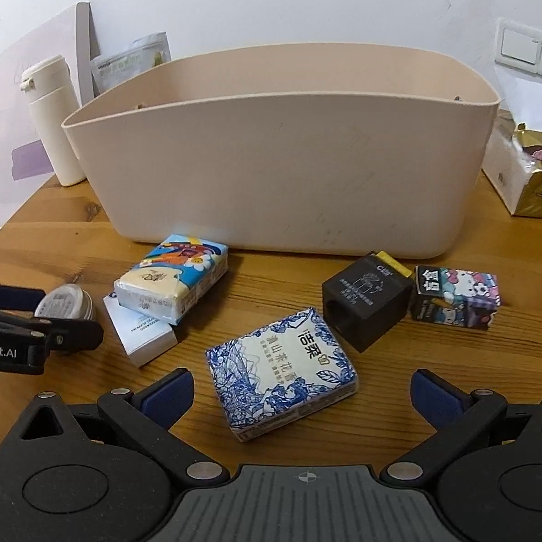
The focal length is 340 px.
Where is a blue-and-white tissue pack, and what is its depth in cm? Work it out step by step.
Position in the image: (276, 374)
Opposite edges: (219, 398), (341, 347)
Size in the image = sqrt((341 - 219)^2 + (398 - 347)^2) = 132 px
Real size: about 6.2 cm
Depth = focal length * real size / size in the image = 340 * 6.2 / 132 = 16.0 cm
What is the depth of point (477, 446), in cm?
7.0
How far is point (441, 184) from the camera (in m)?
0.165
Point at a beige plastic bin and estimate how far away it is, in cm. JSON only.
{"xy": [349, 148], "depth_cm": 15.4}
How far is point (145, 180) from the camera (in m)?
0.188
